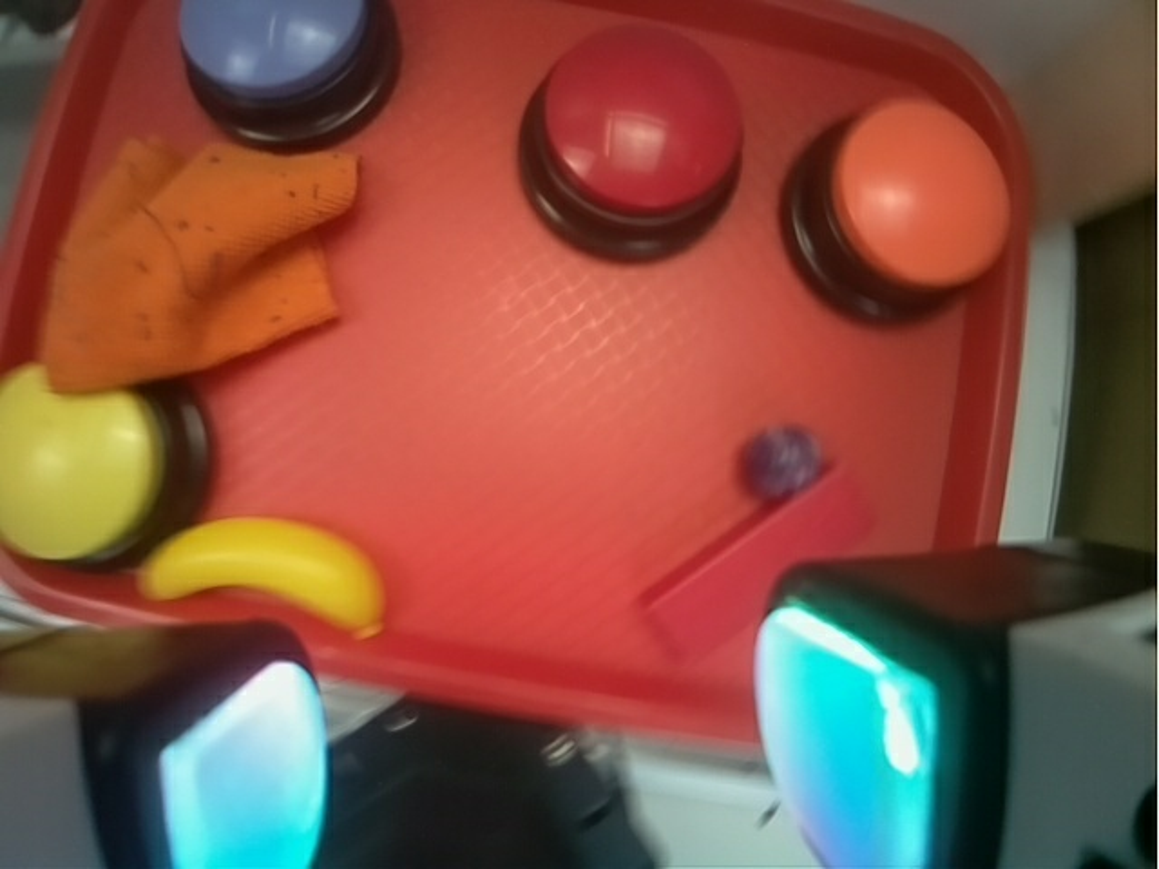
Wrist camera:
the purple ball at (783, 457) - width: 3 centimetres.
